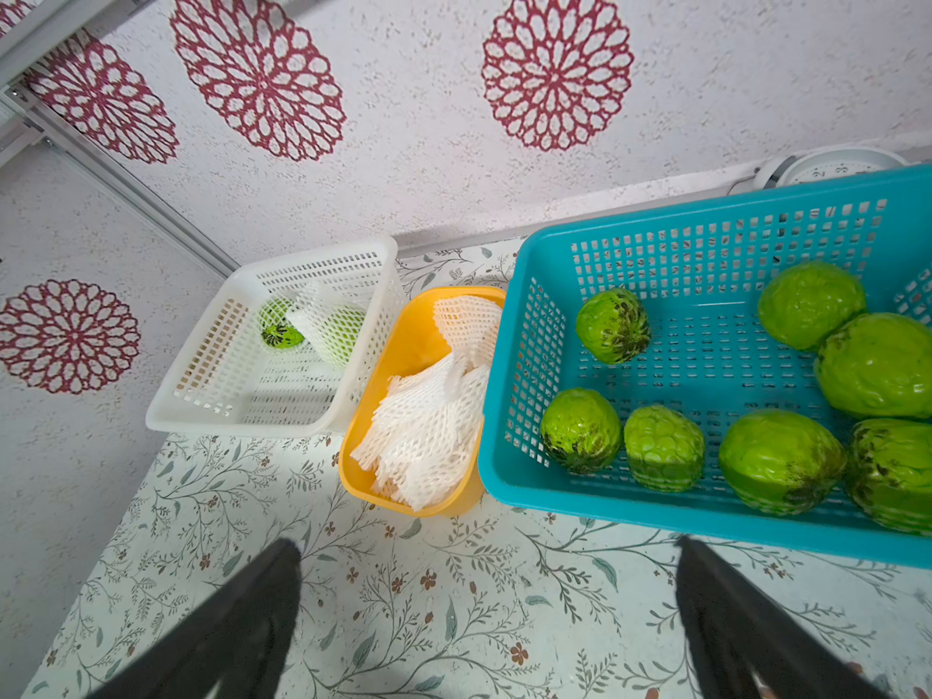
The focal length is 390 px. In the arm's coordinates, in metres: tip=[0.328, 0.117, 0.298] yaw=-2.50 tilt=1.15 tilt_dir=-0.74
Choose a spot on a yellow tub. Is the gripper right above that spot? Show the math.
Yellow tub: at (412, 339)
Going straight down, the gripper lands at: (634, 632)
Error right in the picture: about -0.211 m
Error up in the picture: about 0.295 m
Picture right, in the arm's axes = (cos(yaw), sin(yaw)) = (cos(-2.50), sin(-2.50)) = (-0.801, -0.598)
Picture up, in the arm's axes = (-sin(yaw), cos(yaw)) = (0.598, -0.801)
Move = error right * picture right + error up * picture up = -0.211 * (-0.801, -0.598) + 0.295 * (0.598, -0.801) = (0.345, -0.110) m
Target = tip + move = (0.328, 0.117) + (0.345, -0.110) = (0.673, 0.007) m
Distance to move = sqrt(0.345^2 + (-0.110)^2) = 0.362 m
Lined up (within 0.02 m)? 0.362 >= 0.02, so no
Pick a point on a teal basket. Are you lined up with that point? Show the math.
Teal basket: at (722, 532)
Going straight down, the gripper lands at: (634, 632)
Error right in the picture: about 0.066 m
Error up in the picture: about 0.031 m
Picture right, in the arm's axes = (cos(yaw), sin(yaw)) = (cos(-2.50), sin(-2.50)) = (-0.801, -0.598)
Picture up, in the arm's axes = (-sin(yaw), cos(yaw)) = (0.598, -0.801)
Move = error right * picture right + error up * picture up = 0.066 * (-0.801, -0.598) + 0.031 * (0.598, -0.801) = (-0.034, -0.064) m
Target = tip + move = (0.328, 0.117) + (-0.034, -0.064) = (0.294, 0.053) m
Distance to move = sqrt((-0.034)^2 + (-0.064)^2) = 0.072 m
Lined up (within 0.02 m)? 0.072 >= 0.02, so no
